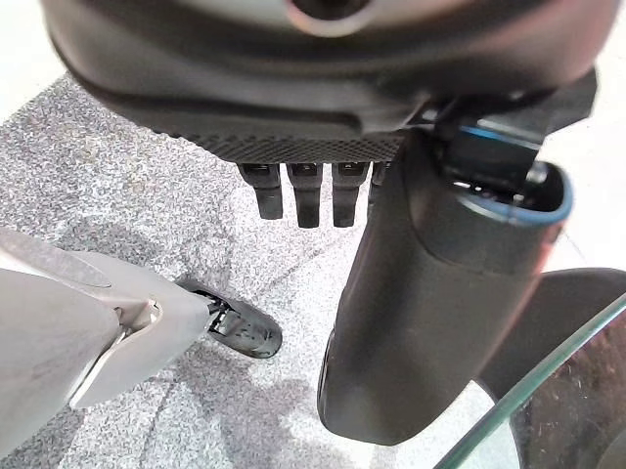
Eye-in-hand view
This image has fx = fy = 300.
which one is more distant point <109, 307> or point <528, 184>
A: point <109, 307>
B: point <528, 184>
A: point <109, 307>
How far away from the viewer does point <572, 198> sit?
A: 31 mm
B: 52 mm
B: 52 mm
Next, the distance between point <528, 184> and point <109, 307>.
A: 313 mm
B: 202 mm
B: 202 mm
Please tell me whether point <257, 372> or point <453, 34> is farther from the camera.
A: point <453, 34>
B: point <257, 372>
B: point <257, 372>
Is point <469, 230> more than 100 mm from where the picture was taken?
A: No
B: Yes
A: No
Determine whether point <422, 267> is located at a distance greater than 30 mm from the camera.
A: No
B: Yes
B: Yes
How far is point <572, 198> away from point <469, 230>?
A: 22 mm
B: 53 mm
C: 82 mm
D: 34 mm
A: 22 mm
